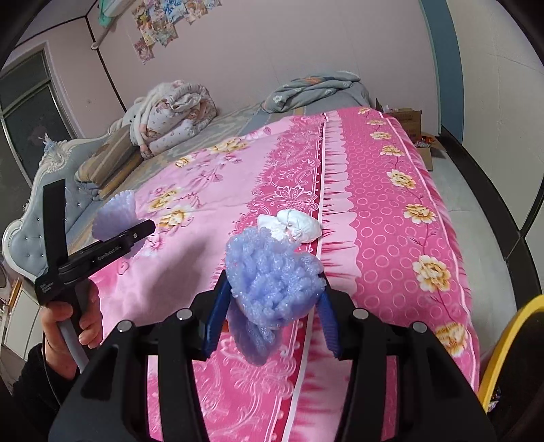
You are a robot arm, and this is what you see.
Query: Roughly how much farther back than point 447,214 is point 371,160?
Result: 9.5 cm
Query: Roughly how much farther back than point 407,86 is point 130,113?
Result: 47.0 cm
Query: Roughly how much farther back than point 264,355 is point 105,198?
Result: 112.5 cm
